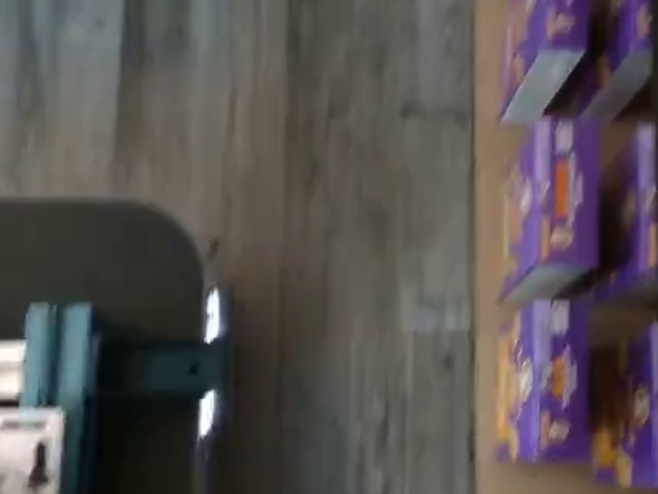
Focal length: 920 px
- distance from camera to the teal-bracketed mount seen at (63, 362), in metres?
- 0.678 m.
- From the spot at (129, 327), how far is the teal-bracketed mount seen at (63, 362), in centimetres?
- 7.5 cm.
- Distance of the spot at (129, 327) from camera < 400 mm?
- No.
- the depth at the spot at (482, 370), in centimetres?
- 99.9 cm.
